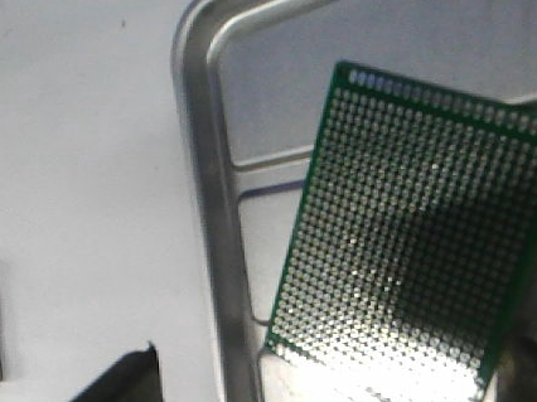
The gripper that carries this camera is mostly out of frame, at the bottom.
**Forward distance along the tool axis, fingertips to the thin green circuit board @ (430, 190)?
[A] 22 mm
[B] 36 mm**
B

**Before approaching the thin green circuit board, how far must I move horizontally and vertically to be lined up?
[A] 23 mm to the left, 28 mm down
[B] 23 mm to the left, 28 mm up
[C] 23 mm to the right, 28 mm down
[D] 23 mm to the right, 28 mm up**
D

